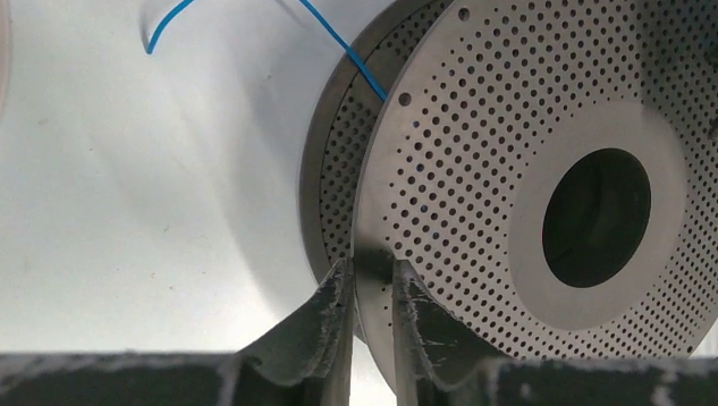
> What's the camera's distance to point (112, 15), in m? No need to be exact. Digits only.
0.16
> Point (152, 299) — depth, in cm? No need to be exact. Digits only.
19
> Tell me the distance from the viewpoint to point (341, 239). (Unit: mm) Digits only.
214
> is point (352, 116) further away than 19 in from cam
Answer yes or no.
no
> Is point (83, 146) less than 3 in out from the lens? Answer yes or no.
no
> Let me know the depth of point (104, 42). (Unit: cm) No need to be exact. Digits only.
17
